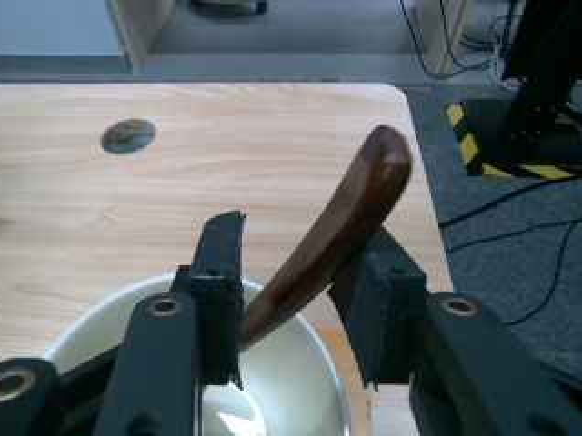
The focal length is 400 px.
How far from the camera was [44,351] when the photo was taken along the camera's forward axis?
216mm

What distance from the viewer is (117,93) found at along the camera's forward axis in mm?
381

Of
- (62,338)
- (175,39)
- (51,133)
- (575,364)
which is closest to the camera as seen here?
(62,338)

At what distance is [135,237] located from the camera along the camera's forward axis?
0.269 meters

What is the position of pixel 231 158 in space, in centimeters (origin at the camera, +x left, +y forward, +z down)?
(4.9, 32.0, -4.8)

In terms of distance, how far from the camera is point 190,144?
1.088ft

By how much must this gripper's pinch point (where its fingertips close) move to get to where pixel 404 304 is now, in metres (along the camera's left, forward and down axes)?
(-0.023, -0.037, 0.008)

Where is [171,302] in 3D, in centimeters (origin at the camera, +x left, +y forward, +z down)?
(2.2, 7.0, 1.5)

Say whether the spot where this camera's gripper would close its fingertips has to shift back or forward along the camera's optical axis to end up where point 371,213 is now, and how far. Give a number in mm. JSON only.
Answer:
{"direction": "back", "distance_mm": 38}

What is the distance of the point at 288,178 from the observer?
0.305 metres

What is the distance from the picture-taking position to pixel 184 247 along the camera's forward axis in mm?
263

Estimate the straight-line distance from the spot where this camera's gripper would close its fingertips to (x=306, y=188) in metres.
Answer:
0.190

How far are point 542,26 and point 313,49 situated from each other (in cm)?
76.4

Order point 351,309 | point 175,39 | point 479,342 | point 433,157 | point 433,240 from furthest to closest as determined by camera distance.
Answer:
point 175,39 → point 433,157 → point 433,240 → point 351,309 → point 479,342

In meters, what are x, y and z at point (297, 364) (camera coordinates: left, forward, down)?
(-0.002, 0.171, 0.063)

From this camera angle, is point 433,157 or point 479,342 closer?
point 479,342

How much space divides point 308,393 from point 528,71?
48.19 inches

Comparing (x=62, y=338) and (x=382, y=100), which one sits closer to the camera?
(x=62, y=338)

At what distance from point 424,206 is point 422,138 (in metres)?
1.023

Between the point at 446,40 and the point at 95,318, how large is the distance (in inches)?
58.03

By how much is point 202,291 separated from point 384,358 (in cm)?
3.8

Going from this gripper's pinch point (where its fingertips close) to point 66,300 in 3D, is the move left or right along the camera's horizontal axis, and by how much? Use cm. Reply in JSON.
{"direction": "left", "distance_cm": 14.1}

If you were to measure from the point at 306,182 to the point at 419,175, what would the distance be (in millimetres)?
85

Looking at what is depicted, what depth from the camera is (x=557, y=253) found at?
3.224 feet

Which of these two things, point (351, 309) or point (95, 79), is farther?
point (95, 79)

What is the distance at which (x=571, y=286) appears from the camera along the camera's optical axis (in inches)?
36.54

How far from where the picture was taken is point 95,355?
162 mm
